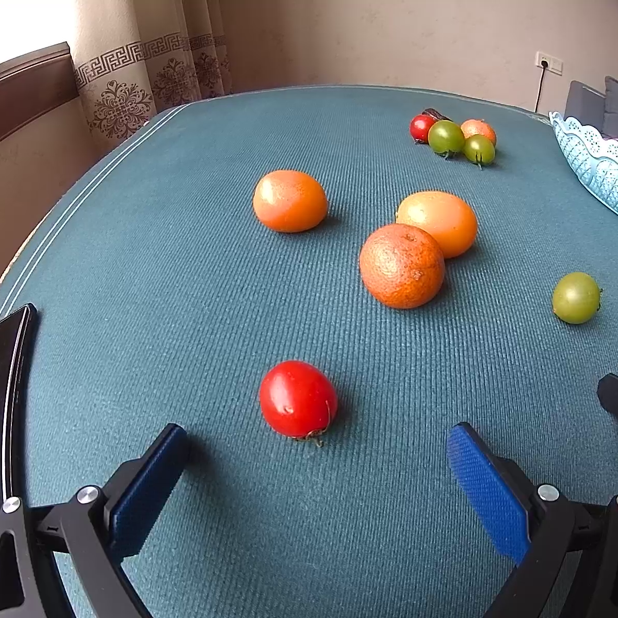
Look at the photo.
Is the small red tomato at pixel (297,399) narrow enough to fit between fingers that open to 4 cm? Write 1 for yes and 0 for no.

1

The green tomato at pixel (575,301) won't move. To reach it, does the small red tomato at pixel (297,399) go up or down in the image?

up

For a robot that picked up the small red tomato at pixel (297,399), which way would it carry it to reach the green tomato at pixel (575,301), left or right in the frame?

right

